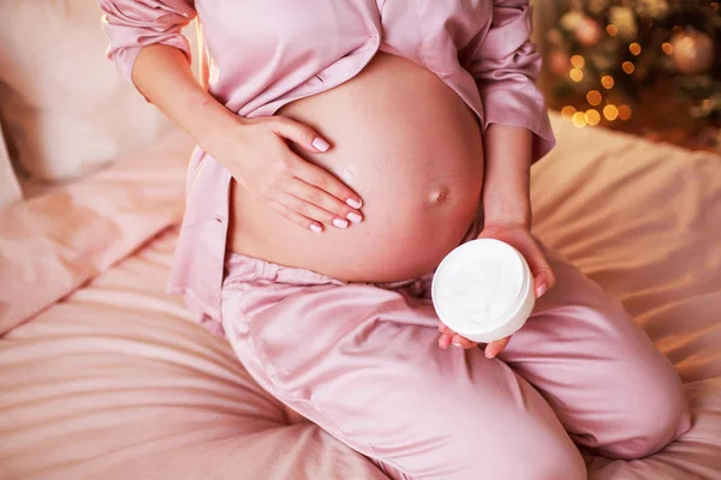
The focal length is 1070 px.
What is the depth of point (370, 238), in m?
1.126
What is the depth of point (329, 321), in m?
1.126
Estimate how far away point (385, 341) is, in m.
1.102
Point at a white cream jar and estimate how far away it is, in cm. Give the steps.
Pixel: (483, 291)
Edge pixels: (471, 241), (495, 340)
Span in the image = √((495 − 471)² + (340 − 241)²) = 102 px
Real span ≈ 9.7 cm
Distance from the camera = focal length × real span / span in the image = 1070 × 9.7 / 102 = 101.8 cm
